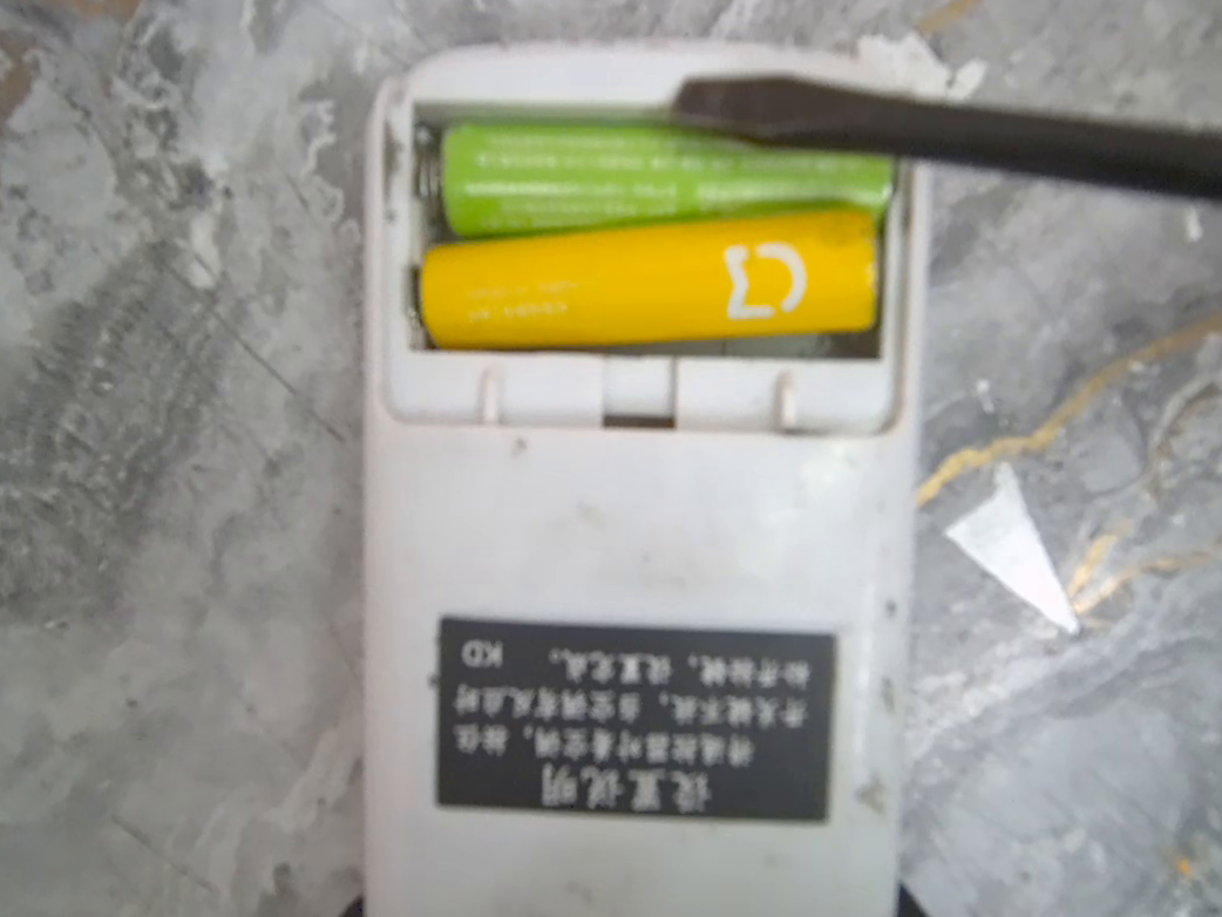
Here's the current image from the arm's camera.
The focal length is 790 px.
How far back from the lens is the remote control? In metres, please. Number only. 0.073
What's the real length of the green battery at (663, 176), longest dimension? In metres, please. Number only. 0.042
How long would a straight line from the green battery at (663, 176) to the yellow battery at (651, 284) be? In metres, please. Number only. 0.010
